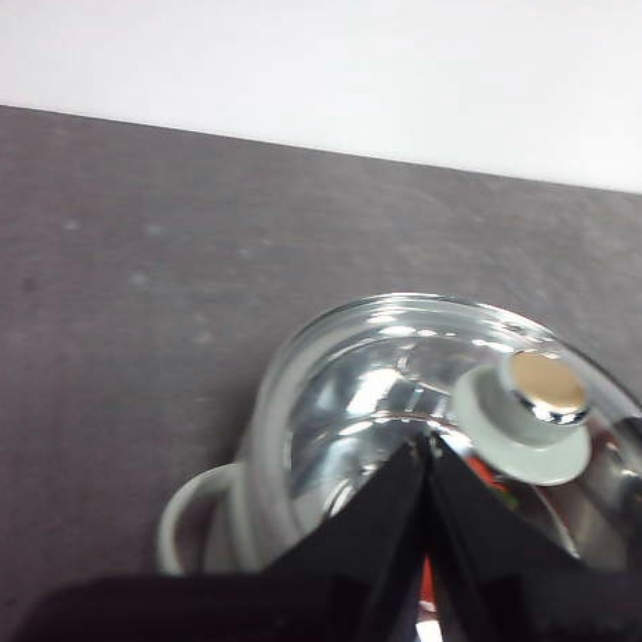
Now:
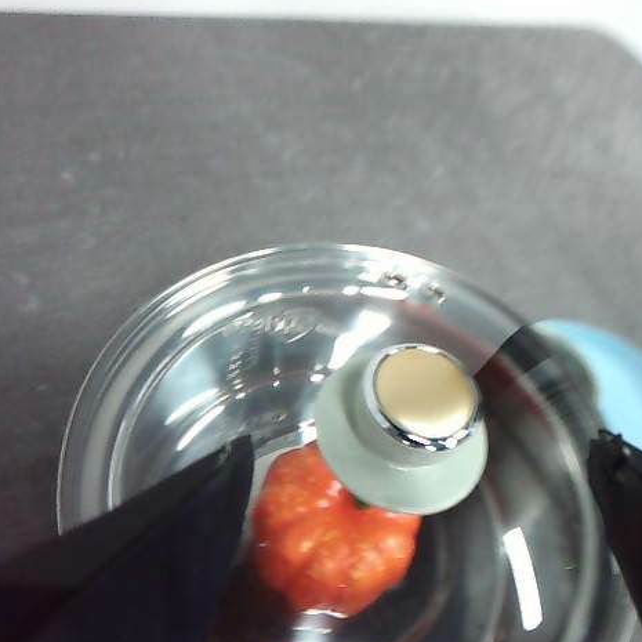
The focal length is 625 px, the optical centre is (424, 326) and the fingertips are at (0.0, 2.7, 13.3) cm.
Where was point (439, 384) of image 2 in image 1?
[558, 379]
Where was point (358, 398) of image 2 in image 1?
[491, 386]
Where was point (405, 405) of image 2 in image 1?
[532, 388]
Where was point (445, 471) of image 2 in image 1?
[553, 455]
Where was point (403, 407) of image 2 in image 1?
[530, 389]
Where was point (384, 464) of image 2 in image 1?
[508, 442]
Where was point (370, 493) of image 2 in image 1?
[497, 459]
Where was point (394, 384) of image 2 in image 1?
[524, 372]
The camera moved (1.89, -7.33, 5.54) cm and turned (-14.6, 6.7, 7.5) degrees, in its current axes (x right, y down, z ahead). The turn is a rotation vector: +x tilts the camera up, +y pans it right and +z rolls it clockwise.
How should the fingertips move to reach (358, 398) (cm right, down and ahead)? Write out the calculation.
Same point in image 1: (491, 386)
Lens distortion: small
Without the rotation = (491, 386) rotated by (14.6, -6.7, -7.5) degrees = (415, 222)
Shift in y = 222 - 398 = -176 px
Pixels from centre = 222 - 326 = -104 px
Depth = (focal length × move down - pixels from centre × move ahead) / shift = (625 × (-7.33) - (-104) × 5.54) / (-176) = (-4581.25 - (-576.16)) / (-176) = -4005.09 / (-176) = 22.8 cm
Right of the camera = (x - centre x) × depth / focal length = (358 - 424) × 22.8 / 625 = -2.4 cm
Down from the camera = (y - centre y) × depth / focal length = (398 - 326) × 22.8 / 625 = 2.6 cm
From the fingertips = (right, down, depth) - fingertips = (-2.4, 2.6, 22.8) - (0.0, 2.7, 13.3) = (-2.4, -0.1, 9.5) cm
Between the fingers? no
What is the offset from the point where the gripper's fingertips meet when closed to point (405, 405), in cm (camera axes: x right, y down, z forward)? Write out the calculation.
Same point in image 1: (532, 388)
Lens distortion: small
Without the rotation = (532, 388) rotated by (14.6, -6.7, -7.5) degrees = (455, 218)
Shift in y = 218 - 405 = -187 px
Pixels from centre = 218 - 326 = -108 px
Depth = (focal length × move down - pixels from centre × move ahead) / shift = (625 × (-7.33) - (-108) × 5.54) / (-187) = (-4581.25 - (-598.32)) / (-187) = -3982.93 / (-187) = 21.3 cm
Right of the camera = (x - centre x) × depth / focal length = (405 - 424) × 21.3 / 625 = -0.6 cm
Down from the camera = (y - centre y) × depth / focal length = (405 - 326) × 21.3 / 625 = 2.7 cm
From the fingertips = (right, down, depth) - fingertips = (-0.6, 2.7, 21.3) - (0.0, 2.7, 13.3) = (-0.6, 0.0, 8.0) cm
Between the fingers? no
